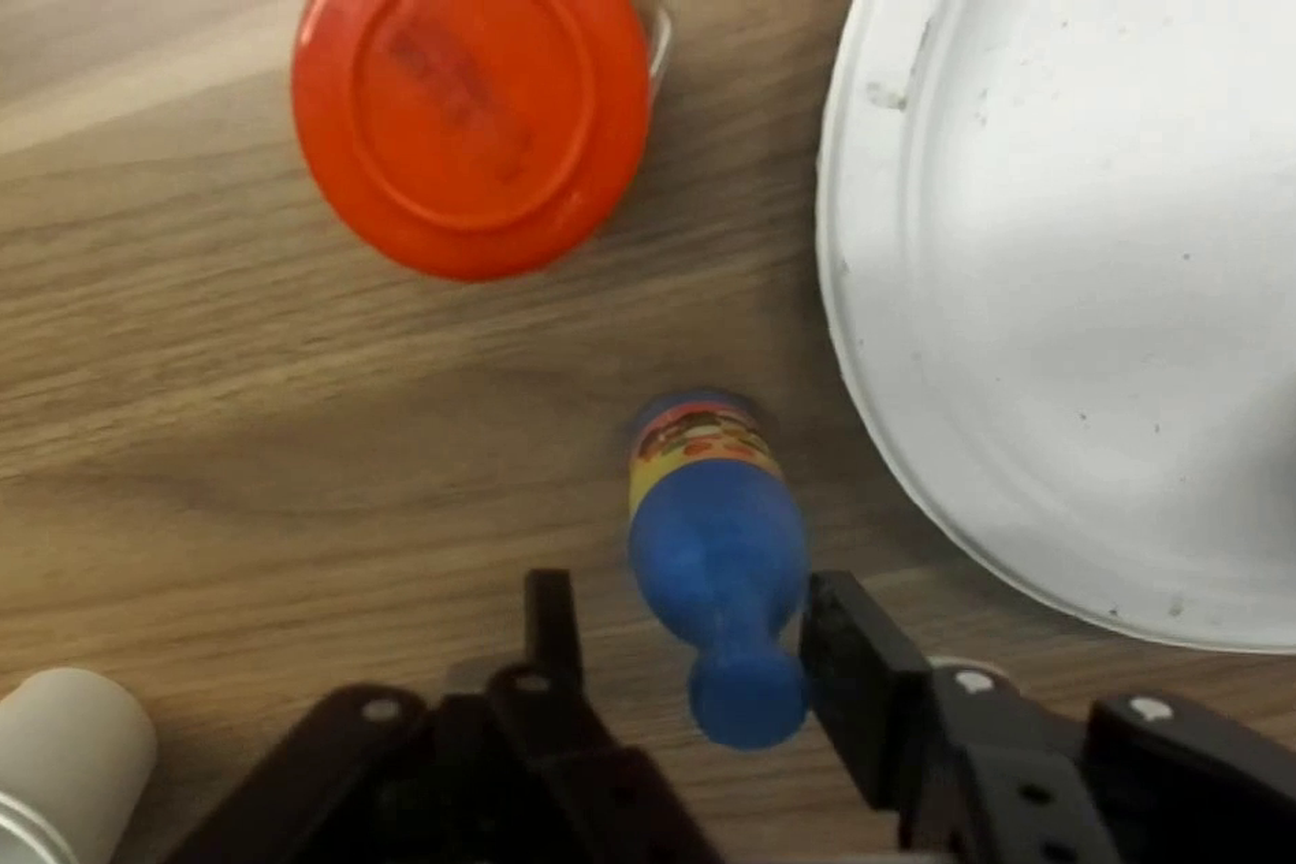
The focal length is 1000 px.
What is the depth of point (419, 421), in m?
0.248
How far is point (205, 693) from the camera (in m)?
0.285
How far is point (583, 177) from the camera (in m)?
0.120
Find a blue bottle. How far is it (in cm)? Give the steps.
Pixel: (719, 547)
Edge pixels: (633, 570), (809, 570)
Apparent size = 809 - 633 = 176 px
Real size: about 3.0 cm
Depth = focal length * real size / apparent size = 1000 * 3.0 / 176 = 17.0 cm
